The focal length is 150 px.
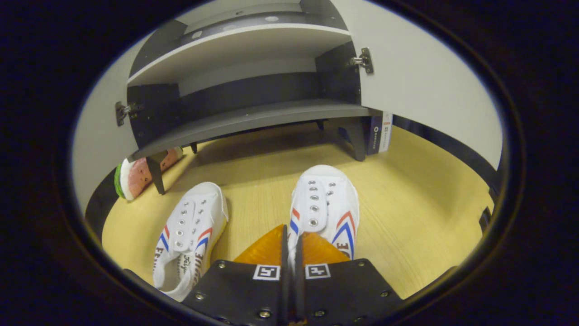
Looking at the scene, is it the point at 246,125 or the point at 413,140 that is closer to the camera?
the point at 246,125

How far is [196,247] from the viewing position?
0.07 meters

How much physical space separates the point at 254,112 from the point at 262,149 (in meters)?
0.10

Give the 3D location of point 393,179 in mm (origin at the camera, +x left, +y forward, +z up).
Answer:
(-139, 159, -21)

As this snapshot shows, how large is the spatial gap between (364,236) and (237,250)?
11.2cm

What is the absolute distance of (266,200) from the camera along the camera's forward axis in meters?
0.16

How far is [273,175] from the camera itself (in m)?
0.20

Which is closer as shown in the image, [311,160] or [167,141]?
[167,141]

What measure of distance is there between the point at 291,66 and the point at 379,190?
0.35 meters

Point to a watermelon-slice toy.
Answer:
[136,174]

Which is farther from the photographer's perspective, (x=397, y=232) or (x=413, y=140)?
(x=413, y=140)

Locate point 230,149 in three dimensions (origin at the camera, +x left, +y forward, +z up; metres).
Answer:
(0.130, 0.297, 0.042)

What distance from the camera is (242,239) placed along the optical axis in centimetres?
11.3

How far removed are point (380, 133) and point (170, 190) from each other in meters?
0.37

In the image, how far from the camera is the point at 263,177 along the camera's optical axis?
0.20m

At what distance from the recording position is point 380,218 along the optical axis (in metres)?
0.11

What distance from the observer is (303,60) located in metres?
0.27

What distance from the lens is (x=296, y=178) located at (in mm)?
187
